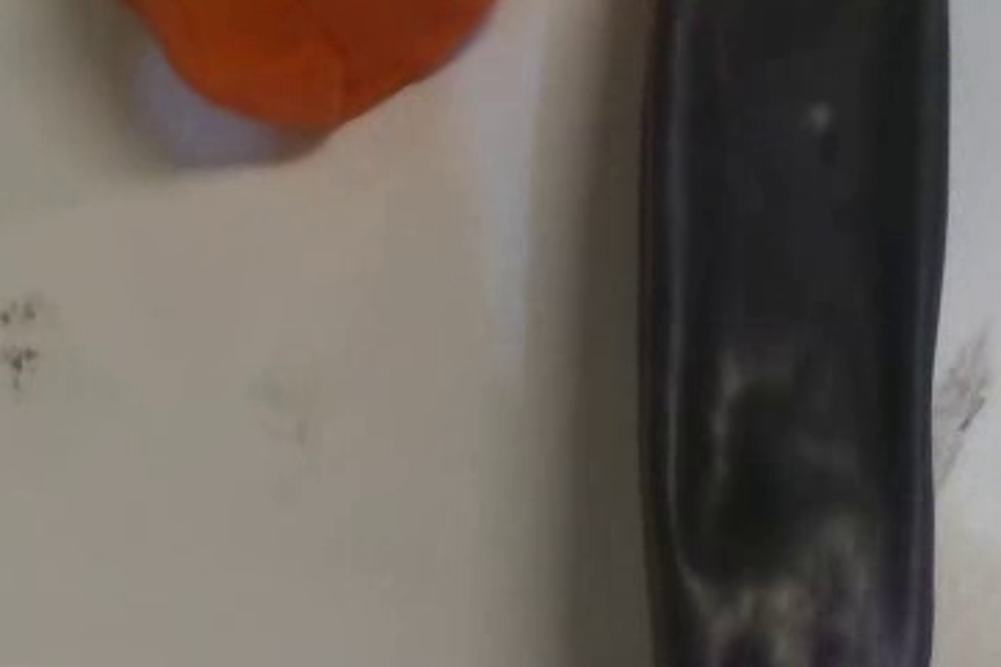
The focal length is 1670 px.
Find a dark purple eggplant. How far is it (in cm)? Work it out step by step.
Position in the image: (794, 120)
Edge pixels: (644, 439), (926, 441)
Span in the image = √((926 − 644)² + (441 − 439)²) = 282 px
Actual span ≈ 3.1 cm
Distance = focal length × actual span / span in the image = 1670 × 3.1 / 282 = 18.4 cm
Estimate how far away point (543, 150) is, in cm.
25.4
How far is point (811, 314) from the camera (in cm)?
18.5
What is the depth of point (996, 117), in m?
0.252
